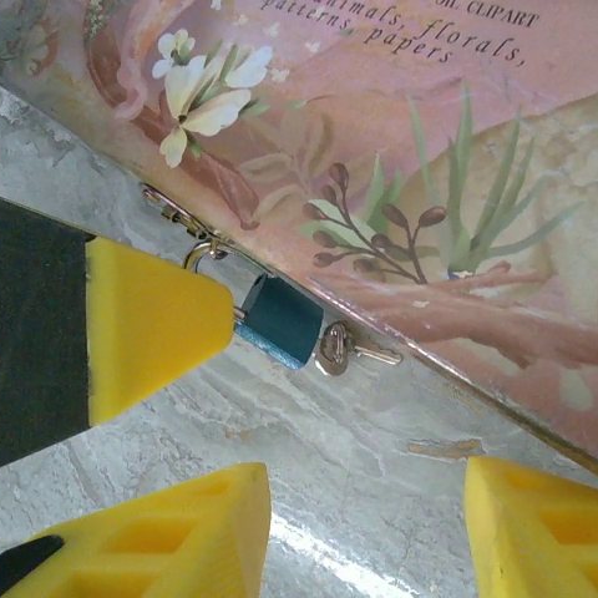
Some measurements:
For avoiding the tin located at <522, 187>, which lateral direction is correct for the gripper? -> Left
The small silvery key located at <356, 348> is staying where it is; to get the tin located at <522, 187> there, must it go farther from the camera or closer to it? -> Farther
Looking at the frame, which way is the tin located at <522, 187> from the small silvery key located at <356, 348>, up or down? -> Up
right or left: where does the tin located at <522, 187> have to go to get to the small silvery key located at <356, 348>? -> Left
